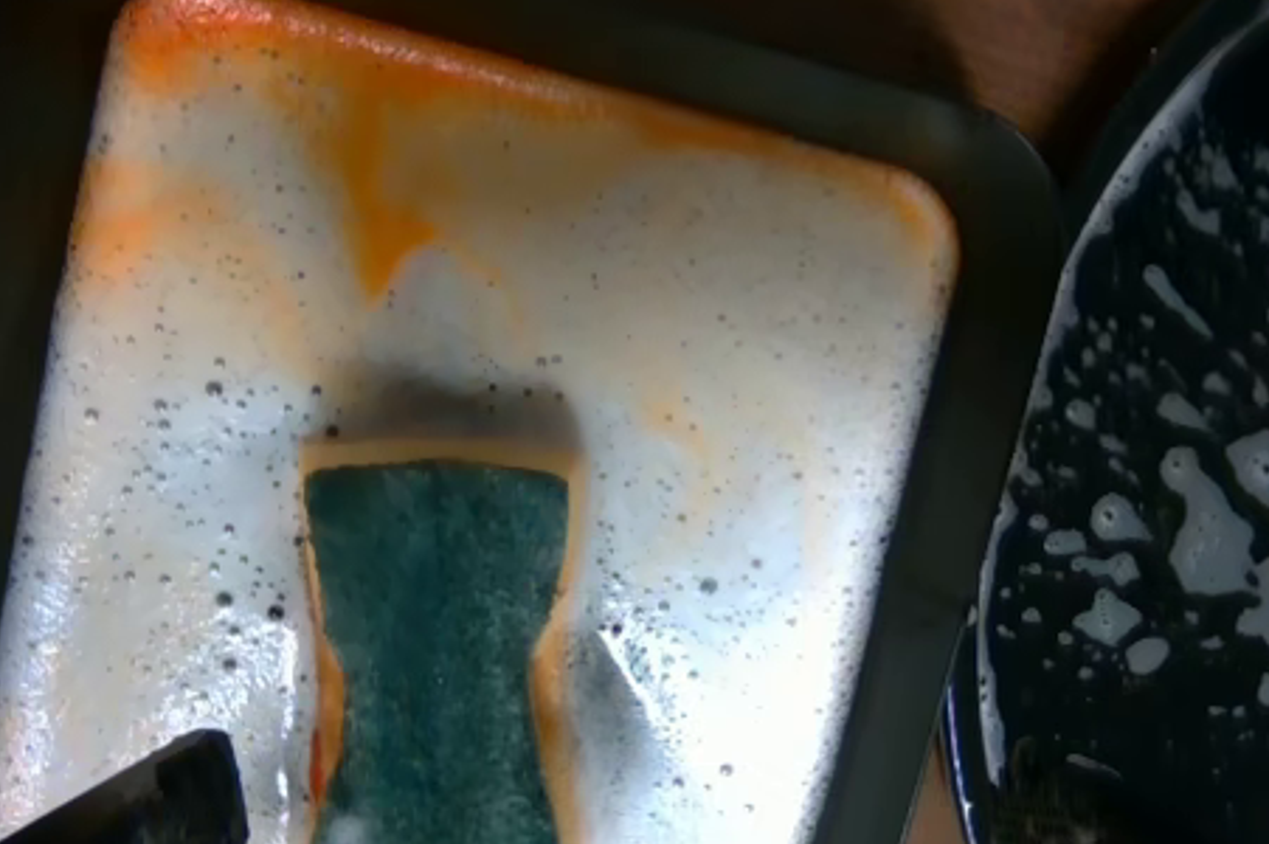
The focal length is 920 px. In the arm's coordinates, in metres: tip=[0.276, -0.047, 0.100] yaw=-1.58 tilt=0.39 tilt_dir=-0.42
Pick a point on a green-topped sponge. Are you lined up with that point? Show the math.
Green-topped sponge: pixel (434, 516)
Spot straight below the gripper: (549, 599)
Offset right in the image: about -0.020 m
Offset up in the image: about 0.016 m
Image right, in the arm's axes = (cos(yaw), sin(yaw)) = (cos(-1.58), sin(-1.58)) = (-0.009, -1.000)
Image up, in the arm's axes = (-sin(yaw), cos(yaw)) = (1.000, -0.009)
Move = offset right * image right + offset up * image up = -0.020 * (-0.009, -1.000) + 0.016 * (1.000, -0.009) = (0.016, 0.020) m
Goal = tip + move = (0.276, -0.047) + (0.016, 0.020) = (0.292, -0.027) m
Length of the move = sqrt(0.016^2 + 0.020^2) = 0.026 m
Lined up (within 0.02 m)? 0.026 >= 0.02, so no
